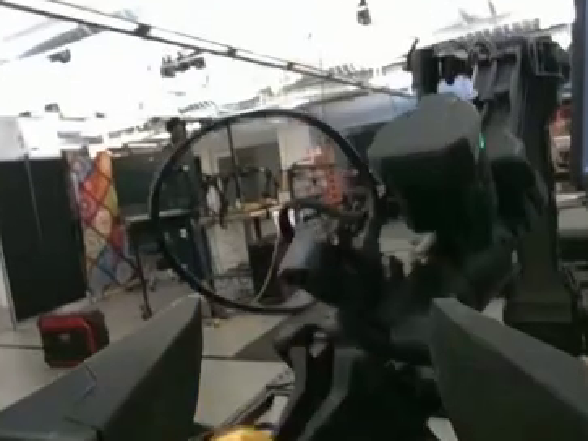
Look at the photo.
<question>The spot at (396, 305) is how far from the camera?</question>
<answer>11.6 in</answer>
<question>The spot at (232, 422) is how far from the camera?</question>
<answer>27.2 in</answer>
<question>The spot at (141, 68) is how far from the camera?</question>
<answer>198.5 in</answer>
<question>The spot at (106, 60) is how far from the camera?</question>
<answer>194.9 in</answer>
<question>The spot at (567, 234) is how far from the camera?</question>
<answer>38.1 in</answer>
